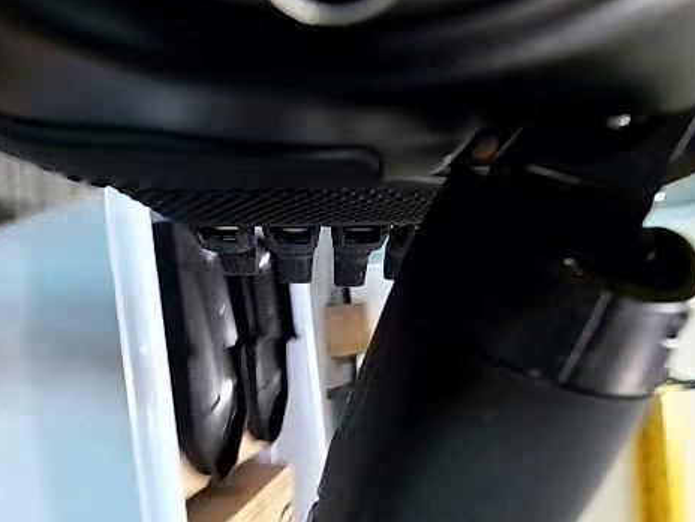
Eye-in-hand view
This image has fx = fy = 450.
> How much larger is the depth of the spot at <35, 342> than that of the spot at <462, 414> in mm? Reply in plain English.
My estimate is 323 millimetres.
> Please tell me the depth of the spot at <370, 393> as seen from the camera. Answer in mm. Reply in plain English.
It's roughly 63 millimetres from the lens.
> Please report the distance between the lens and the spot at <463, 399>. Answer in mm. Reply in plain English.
I'd estimate 53 millimetres.
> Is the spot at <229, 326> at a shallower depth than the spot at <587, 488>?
nope
